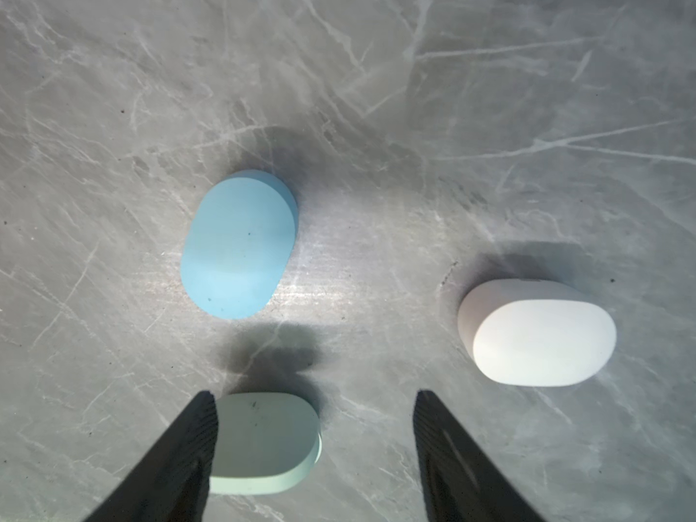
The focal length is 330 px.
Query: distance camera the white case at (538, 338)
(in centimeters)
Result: 13.6 centimeters
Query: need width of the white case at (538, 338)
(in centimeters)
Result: 4.4 centimeters
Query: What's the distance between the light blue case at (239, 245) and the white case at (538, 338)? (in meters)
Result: 0.128 meters
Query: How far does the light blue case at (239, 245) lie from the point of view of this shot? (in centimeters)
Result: 12.8 centimeters
